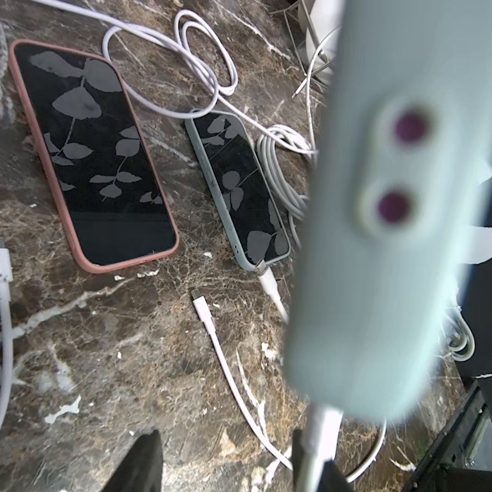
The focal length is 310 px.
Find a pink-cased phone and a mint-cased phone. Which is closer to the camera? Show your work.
Pink-cased phone: at (96, 268), depth ≈ 18.8 cm
Mint-cased phone: at (217, 132), depth ≈ 29.7 cm
Compare the depths: 18.8 < 29.7
Closer: pink-cased phone
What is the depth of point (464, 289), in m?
0.589
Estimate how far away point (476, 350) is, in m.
0.584
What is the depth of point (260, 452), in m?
0.232
